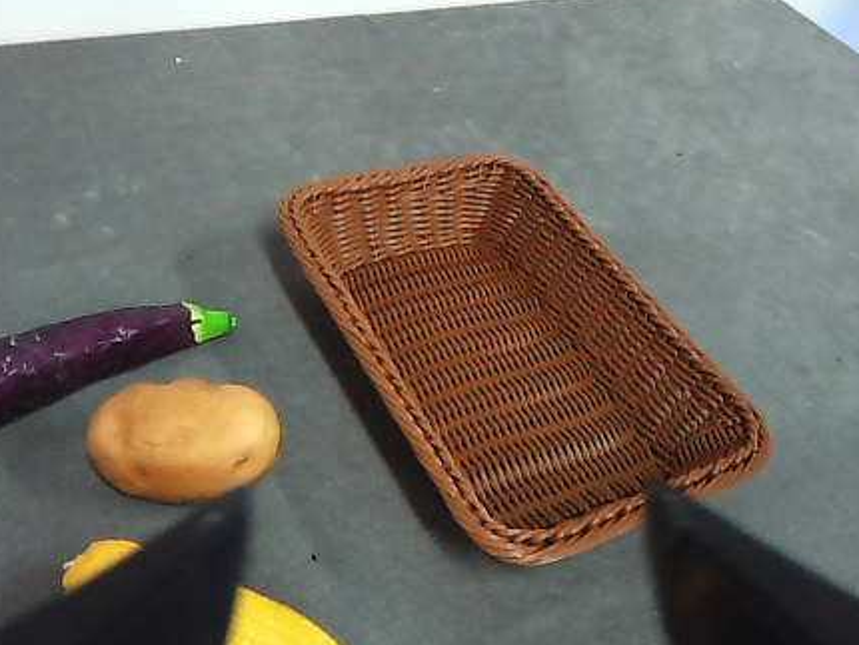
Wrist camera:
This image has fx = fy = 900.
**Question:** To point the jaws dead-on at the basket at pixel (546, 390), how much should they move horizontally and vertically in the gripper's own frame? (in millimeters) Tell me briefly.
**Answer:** It's 61mm to the right and 163mm down.

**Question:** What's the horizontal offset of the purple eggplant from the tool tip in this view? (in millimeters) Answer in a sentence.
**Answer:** The lateral shift required before the jaws line up with the purple eggplant is 222mm to the left.

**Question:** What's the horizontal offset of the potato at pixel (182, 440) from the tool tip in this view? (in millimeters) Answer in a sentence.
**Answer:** The lateral shift required before the jaws line up with the potato at pixel (182, 440) is 128mm to the left.

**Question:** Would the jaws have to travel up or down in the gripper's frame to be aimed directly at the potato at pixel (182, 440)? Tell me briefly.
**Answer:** The gripper should go down.

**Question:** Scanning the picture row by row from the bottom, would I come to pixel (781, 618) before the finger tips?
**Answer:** Yes.

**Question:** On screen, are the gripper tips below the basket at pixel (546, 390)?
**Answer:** Yes.

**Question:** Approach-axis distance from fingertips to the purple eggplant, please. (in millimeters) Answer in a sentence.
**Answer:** The along-axis distance from the fingertips to the purple eggplant works out to 314mm.

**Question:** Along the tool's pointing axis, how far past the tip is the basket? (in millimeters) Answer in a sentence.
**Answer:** Along the gripper's pointing direction, the basket lies ahead of the fingertips by 406mm.

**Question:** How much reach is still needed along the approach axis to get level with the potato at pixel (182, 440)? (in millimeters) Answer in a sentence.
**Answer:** The forward offset of the potato at pixel (182, 440) from the gripper's fingertips along the tool axis is 275mm.

